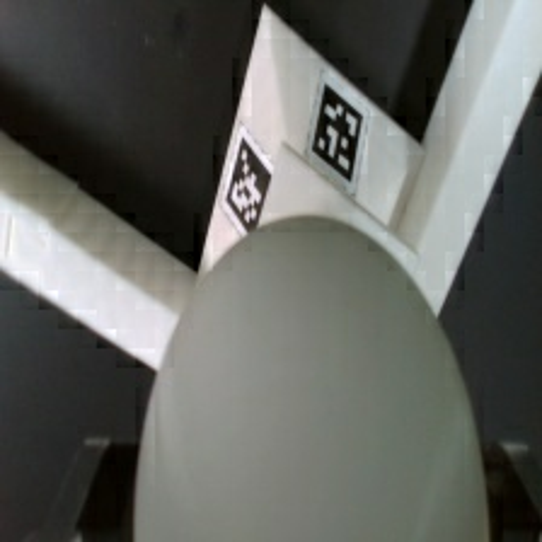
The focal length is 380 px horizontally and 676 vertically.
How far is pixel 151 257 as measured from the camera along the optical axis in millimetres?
200

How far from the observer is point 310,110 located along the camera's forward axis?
0.174m

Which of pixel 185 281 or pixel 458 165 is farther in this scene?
pixel 185 281

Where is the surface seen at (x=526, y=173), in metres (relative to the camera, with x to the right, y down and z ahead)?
(0.133, -0.028, 0.202)

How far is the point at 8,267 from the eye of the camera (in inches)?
6.95

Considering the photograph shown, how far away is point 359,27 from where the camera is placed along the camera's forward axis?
18.3 cm

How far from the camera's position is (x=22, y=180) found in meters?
0.180

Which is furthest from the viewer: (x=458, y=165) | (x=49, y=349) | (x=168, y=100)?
(x=49, y=349)

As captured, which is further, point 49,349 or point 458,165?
point 49,349

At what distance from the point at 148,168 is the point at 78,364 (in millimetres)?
84

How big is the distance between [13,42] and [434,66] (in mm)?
203

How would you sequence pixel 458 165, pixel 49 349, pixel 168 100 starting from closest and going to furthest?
pixel 458 165 < pixel 168 100 < pixel 49 349

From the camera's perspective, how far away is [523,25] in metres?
0.155

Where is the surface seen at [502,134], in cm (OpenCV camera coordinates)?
(9.7, -3.2, 16.5)

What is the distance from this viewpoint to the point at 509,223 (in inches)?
8.21

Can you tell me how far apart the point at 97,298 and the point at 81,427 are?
3.13 inches

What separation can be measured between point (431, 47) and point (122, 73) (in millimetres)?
150

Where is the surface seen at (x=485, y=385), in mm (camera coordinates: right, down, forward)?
(128, 41, 233)

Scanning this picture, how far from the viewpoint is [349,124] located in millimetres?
179

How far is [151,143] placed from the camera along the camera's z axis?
0.194m

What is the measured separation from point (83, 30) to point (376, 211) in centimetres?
14.7

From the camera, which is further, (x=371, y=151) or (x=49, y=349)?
(x=49, y=349)

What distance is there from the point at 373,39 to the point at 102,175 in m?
0.141
